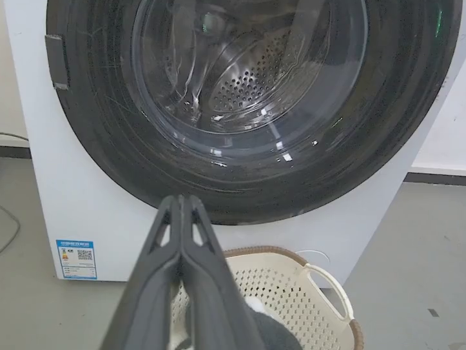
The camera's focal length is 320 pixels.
Roughly how far is the small blue label at 77,257 from the washing machine at 234,83 in the actual scene?
Answer: approx. 432mm
narrower than 43mm, the small blue label at 77,257?
Answer: no
Which is farther from the spot the photo was taken from, the small blue label at 77,257 or the washing machine at 234,83?
Answer: the small blue label
